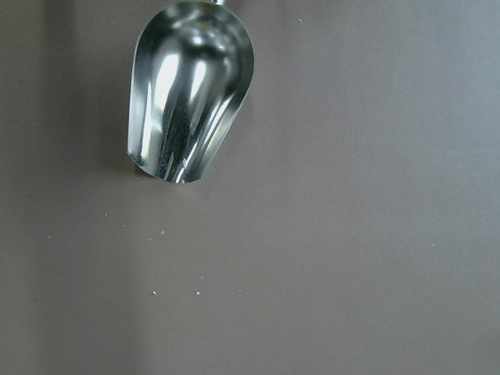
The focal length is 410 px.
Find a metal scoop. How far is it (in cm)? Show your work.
Pixel: (187, 112)
Edges: (130, 83), (245, 97)
Apparent span = √((245 - 130)² + (97 - 83)²) = 116 px
Physical span ≈ 9.5 cm
Depth = focal length × physical span / apparent span = 410 × 9.5 / 116 = 33.6 cm
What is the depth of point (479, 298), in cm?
38.6
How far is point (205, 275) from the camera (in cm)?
37.5
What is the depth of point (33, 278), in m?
0.368
